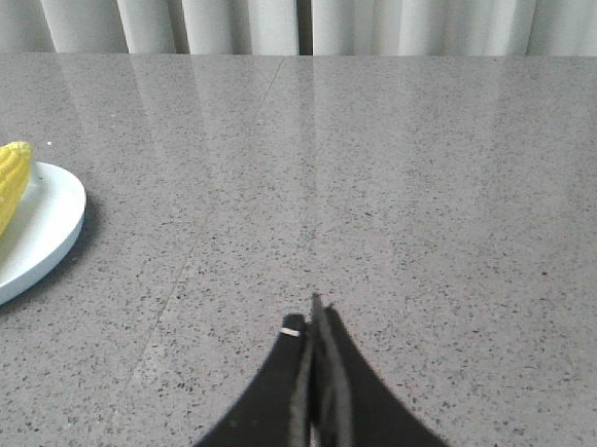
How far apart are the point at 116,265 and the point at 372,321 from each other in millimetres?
179

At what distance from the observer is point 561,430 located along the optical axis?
9.59 inches

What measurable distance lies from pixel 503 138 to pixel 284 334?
1.426ft

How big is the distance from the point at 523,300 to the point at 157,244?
248 millimetres

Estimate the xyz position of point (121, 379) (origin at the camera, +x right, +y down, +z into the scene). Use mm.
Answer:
(-95, 84, 278)

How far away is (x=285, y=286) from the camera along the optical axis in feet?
1.077

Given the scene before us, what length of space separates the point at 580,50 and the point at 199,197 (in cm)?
54.0

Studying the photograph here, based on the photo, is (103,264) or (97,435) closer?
(97,435)

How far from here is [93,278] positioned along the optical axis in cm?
34.3

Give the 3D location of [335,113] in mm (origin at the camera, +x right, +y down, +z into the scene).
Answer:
(39, -117, 534)

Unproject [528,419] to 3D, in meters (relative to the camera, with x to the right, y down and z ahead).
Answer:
(0.111, 0.095, 0.248)

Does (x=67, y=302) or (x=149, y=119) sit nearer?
(x=67, y=302)

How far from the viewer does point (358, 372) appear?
86 millimetres

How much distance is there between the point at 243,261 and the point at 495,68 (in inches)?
17.48

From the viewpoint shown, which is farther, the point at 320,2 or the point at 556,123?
the point at 320,2

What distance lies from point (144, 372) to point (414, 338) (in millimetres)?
151

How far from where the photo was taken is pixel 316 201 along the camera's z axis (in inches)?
15.90

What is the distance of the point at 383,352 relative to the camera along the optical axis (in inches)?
11.16

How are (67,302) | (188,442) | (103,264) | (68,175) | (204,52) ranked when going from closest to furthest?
(188,442)
(67,302)
(103,264)
(68,175)
(204,52)

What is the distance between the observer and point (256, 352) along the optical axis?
28.7 centimetres

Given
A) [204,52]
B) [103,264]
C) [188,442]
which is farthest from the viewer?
[204,52]

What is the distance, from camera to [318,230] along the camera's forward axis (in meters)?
0.374

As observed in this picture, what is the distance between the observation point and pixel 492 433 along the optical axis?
0.800 feet
